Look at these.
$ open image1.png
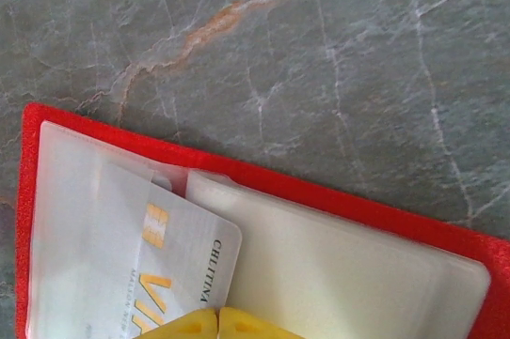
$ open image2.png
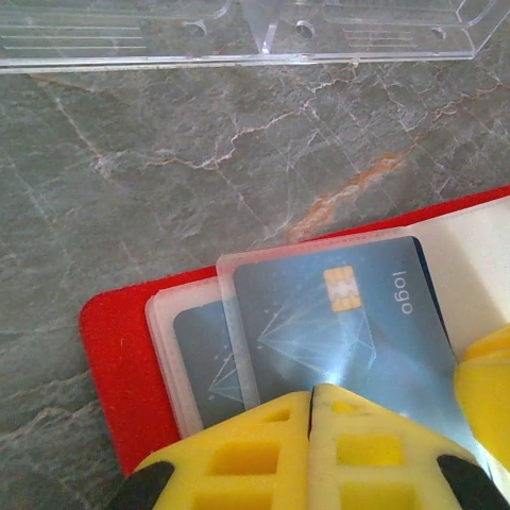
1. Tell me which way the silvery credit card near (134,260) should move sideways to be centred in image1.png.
right
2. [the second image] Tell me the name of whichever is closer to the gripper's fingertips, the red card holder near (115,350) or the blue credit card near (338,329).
the blue credit card
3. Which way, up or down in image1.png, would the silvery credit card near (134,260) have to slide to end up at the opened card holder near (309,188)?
up
